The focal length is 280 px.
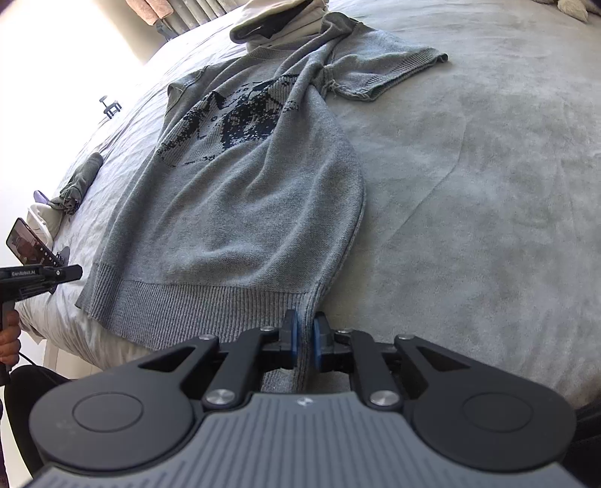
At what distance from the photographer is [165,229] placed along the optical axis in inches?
10.71

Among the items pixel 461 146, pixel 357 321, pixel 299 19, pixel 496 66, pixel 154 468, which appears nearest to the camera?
pixel 154 468

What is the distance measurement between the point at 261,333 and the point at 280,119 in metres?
0.217

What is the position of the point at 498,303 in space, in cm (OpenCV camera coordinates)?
(10.8, 3.0, 12.5)

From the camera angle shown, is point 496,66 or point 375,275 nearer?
point 375,275

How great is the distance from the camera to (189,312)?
0.182 m

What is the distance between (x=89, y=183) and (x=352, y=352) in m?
0.751

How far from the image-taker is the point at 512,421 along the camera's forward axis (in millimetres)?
39

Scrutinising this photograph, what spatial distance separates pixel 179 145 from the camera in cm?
33.7

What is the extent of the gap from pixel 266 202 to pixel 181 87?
1.226ft

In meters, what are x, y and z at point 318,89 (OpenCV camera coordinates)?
(0.017, -0.176, 0.272)

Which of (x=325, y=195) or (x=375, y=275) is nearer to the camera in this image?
(x=375, y=275)

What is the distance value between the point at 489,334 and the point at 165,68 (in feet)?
4.288

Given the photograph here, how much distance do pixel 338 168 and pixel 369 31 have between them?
307 mm

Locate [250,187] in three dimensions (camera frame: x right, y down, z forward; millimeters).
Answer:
(-47, -54, 241)

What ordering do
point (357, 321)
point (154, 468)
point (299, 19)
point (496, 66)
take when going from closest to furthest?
point (154, 468), point (357, 321), point (496, 66), point (299, 19)

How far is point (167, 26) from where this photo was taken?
173.2 cm

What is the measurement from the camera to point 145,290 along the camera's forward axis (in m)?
0.234

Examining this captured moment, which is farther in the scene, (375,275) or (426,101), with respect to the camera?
(426,101)

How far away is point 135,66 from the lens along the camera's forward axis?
1722 millimetres

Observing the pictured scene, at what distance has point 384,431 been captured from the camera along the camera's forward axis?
0.045 m

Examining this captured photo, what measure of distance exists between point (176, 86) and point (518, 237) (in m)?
0.546

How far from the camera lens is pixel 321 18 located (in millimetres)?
384
